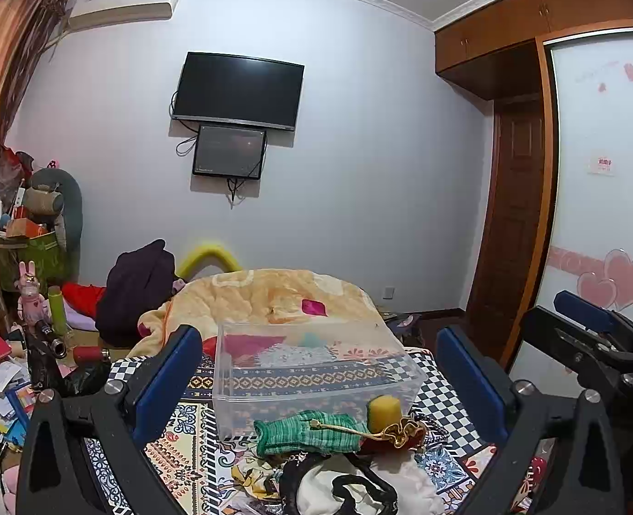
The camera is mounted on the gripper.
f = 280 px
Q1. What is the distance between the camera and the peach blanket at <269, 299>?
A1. ~91.5 cm

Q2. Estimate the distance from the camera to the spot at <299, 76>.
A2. ~144.8 cm

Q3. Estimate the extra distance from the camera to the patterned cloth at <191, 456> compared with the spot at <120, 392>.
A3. ~16.8 cm

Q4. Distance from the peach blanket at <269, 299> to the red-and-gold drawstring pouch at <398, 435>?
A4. ~73.4 cm

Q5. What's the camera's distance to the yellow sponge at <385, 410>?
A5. ~26.9 cm

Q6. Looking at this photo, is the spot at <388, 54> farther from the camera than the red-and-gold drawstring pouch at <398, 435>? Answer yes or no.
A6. yes

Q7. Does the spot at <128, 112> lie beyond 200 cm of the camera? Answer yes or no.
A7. no

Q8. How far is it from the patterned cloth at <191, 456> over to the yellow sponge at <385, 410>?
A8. ~22.1 cm

